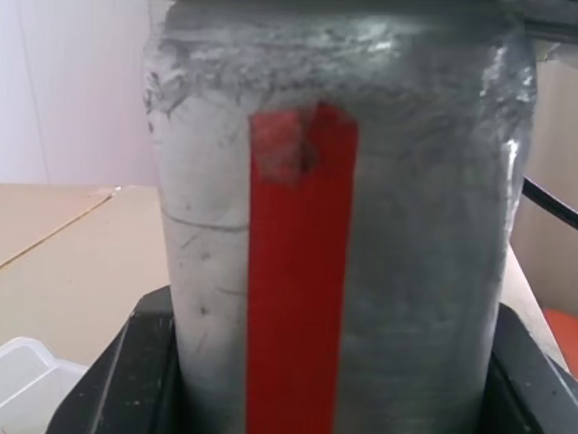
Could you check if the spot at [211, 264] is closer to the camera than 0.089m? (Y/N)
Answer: Y.
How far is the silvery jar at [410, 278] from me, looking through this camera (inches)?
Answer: Maybe 2.2in.
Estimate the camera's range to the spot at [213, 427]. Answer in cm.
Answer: Looks like 6.5cm.
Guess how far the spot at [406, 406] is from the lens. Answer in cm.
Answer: 6.0cm or so.
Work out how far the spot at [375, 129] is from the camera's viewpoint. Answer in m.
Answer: 0.056m, roughly.
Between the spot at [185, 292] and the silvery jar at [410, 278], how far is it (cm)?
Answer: Just about 2.5cm.
